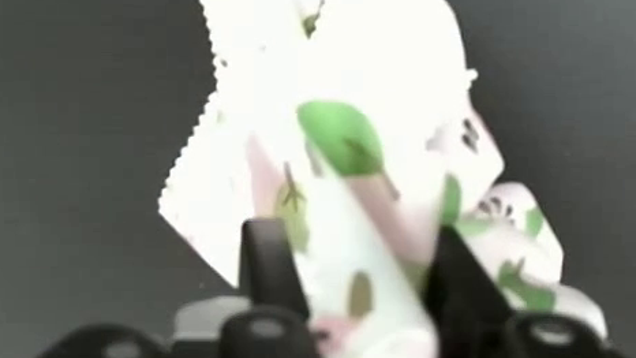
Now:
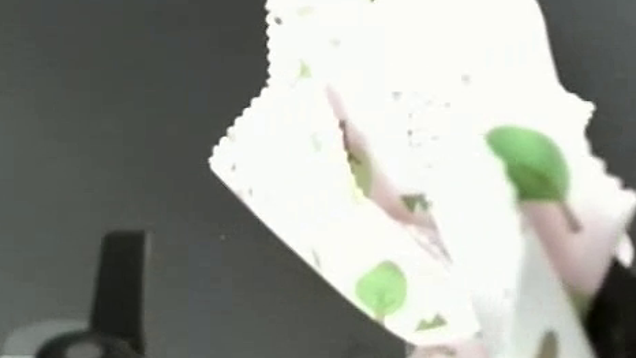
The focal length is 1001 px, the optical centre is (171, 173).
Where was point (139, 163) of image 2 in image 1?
[103, 218]
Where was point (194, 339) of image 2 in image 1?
out of view
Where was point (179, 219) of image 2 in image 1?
[147, 270]
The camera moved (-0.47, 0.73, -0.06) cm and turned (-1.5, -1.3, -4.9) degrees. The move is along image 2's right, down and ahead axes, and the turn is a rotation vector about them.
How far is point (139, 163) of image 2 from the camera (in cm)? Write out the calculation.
Match in image 1: (103, 218)
Lens distortion: small
Without the rotation = (103, 218) rotated by (1.5, 1.3, 4.9) degrees = (123, 187)
Shift in y = 187 − 163 = 24 px
Pixels from centre = 187 − 173 = 14 px
Depth = (focal length × move down − pixels from centre × move ahead) / shift = (1001 × 0.73 − 14 × (-0.06)) / 24 = (730.73 − (-0.84)) / 24 = 731.57 / 24 = 30.5 cm
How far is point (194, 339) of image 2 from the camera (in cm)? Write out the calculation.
Match in image 1: out of view, so can't triangulate
Estimated depth ≈ 31.7 cm
